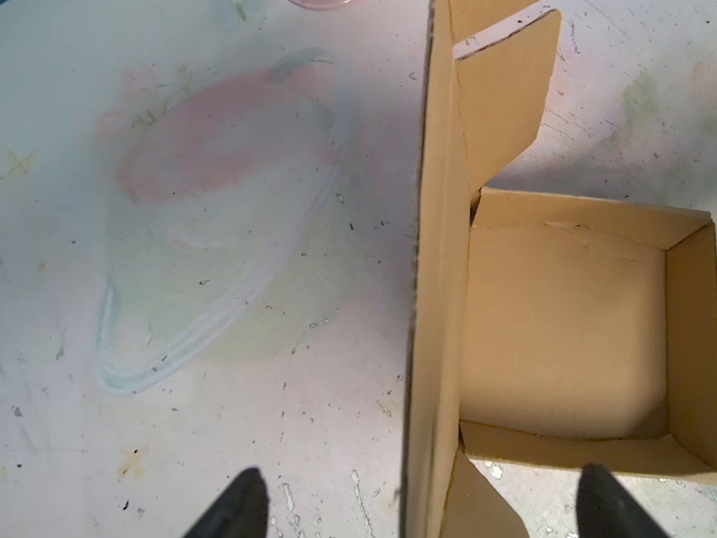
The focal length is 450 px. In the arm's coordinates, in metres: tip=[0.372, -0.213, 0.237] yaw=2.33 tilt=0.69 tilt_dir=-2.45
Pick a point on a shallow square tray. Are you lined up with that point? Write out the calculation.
Shallow square tray: at (565, 317)
Spot straight below the gripper: (414, 488)
Gap right in the picture ≈ 0.126 m
Gap up in the picture ≈ 0.039 m
Picture right, in the arm's axes = (cos(yaw), sin(yaw)) = (cos(2.33), sin(2.33)) = (-0.688, 0.725)
Picture up, in the arm's axes = (-sin(yaw), cos(yaw)) = (-0.725, -0.688)
Move = gap right · picture right + gap up · picture up = 0.126 · (-0.688, 0.725) + 0.039 · (-0.725, -0.688) = (-0.115, 0.065) m
Target = tip + move = (0.372, -0.213) + (-0.115, 0.065) = (0.257, -0.148) m
Length of the move = √((-0.115)² + 0.065²) = 0.132 m
Lined up (within 0.02 m)? 0.132 ≥ 0.02, so no
